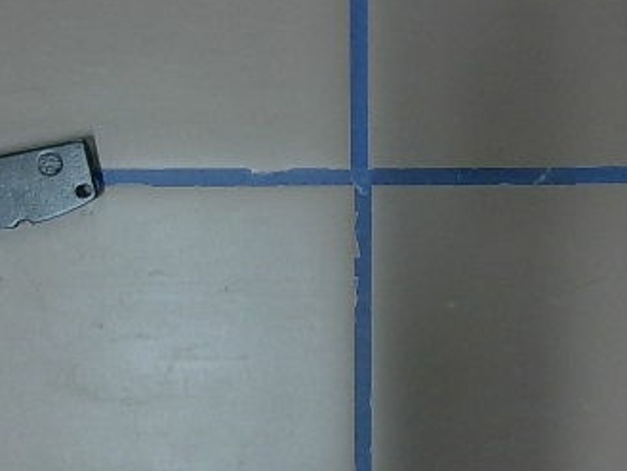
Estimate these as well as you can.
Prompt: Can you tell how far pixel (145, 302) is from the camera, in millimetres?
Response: about 517 millimetres

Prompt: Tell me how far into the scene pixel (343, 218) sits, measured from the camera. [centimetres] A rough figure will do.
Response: about 51 centimetres

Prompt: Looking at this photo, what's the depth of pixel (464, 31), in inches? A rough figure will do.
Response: about 19 inches

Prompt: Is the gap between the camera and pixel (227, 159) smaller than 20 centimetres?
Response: no

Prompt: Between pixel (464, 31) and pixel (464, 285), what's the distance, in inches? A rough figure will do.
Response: about 6 inches

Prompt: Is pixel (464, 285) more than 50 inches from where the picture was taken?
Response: no

